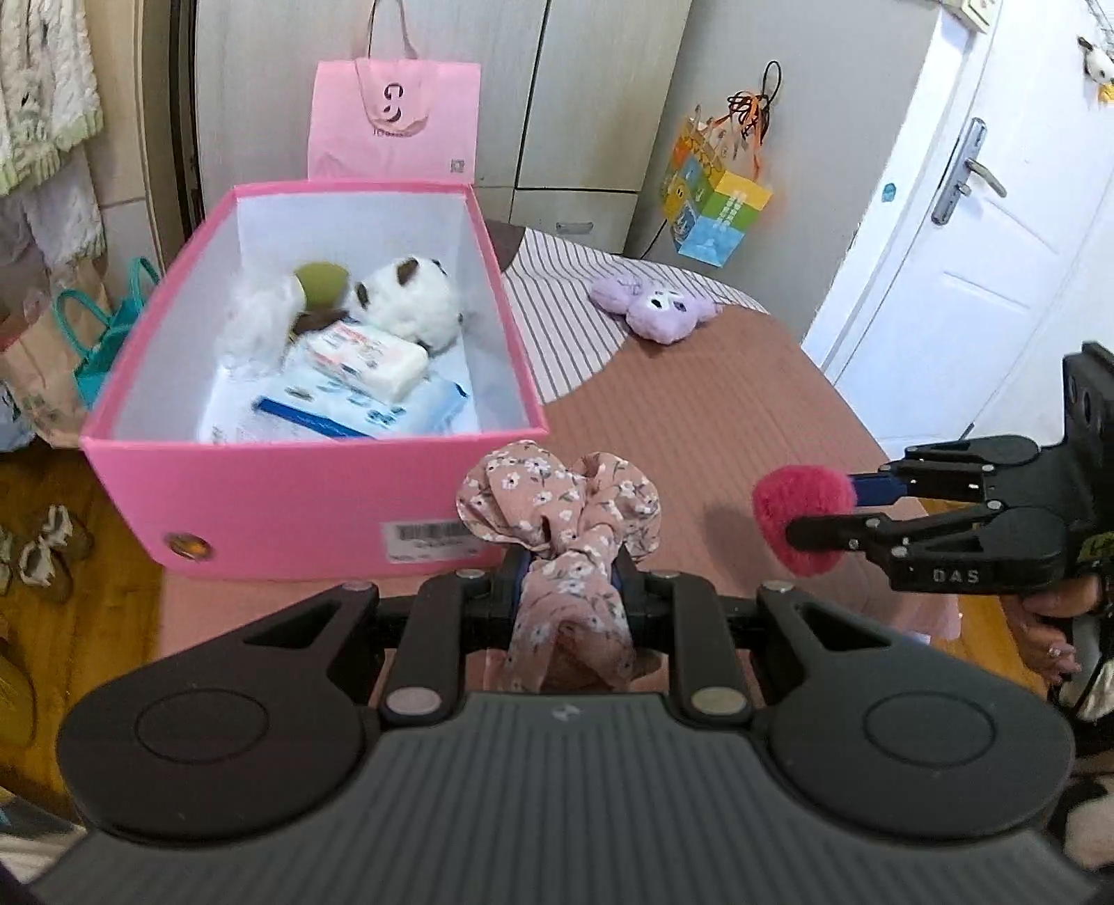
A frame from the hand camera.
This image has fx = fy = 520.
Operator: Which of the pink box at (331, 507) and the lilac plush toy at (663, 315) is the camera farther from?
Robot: The lilac plush toy
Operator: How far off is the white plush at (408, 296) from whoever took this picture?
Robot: Around 34.2cm
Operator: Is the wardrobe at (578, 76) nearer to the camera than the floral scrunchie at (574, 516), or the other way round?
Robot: The floral scrunchie
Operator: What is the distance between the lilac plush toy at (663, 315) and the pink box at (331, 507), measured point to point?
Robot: Around 33.2cm
